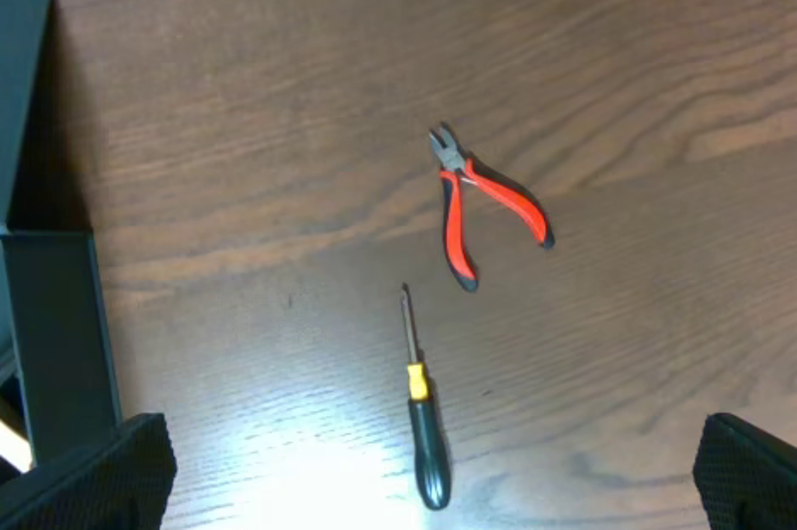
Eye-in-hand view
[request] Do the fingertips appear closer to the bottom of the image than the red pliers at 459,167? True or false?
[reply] True.
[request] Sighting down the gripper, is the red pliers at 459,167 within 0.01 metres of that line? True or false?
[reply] false
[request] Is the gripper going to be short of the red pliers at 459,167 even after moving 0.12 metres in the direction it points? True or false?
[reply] true
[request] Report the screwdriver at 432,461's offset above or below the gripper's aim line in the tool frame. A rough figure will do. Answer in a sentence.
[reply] The TCP, moving up or down in gripper coordinates to center on the screwdriver at 432,461, needs to go 21 centimetres down.
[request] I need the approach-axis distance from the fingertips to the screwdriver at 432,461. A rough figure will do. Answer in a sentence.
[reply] Ignoring sideways offset, the screwdriver at 432,461 is ahead of the fingertips along the gripper's pointing direction by 21 centimetres.
